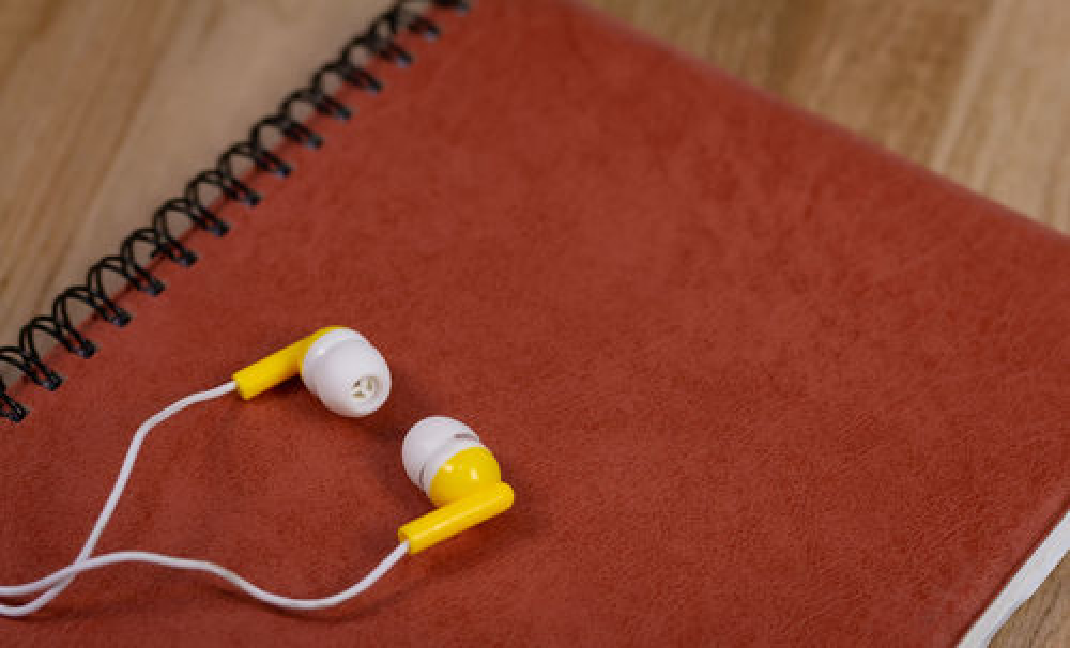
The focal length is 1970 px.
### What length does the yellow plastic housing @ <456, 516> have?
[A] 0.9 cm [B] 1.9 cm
B

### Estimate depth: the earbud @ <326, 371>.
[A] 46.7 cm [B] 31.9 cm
B

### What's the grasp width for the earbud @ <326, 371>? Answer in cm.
1.3 cm.

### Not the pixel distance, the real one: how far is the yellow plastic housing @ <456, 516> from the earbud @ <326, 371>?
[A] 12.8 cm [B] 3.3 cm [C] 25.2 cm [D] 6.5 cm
B

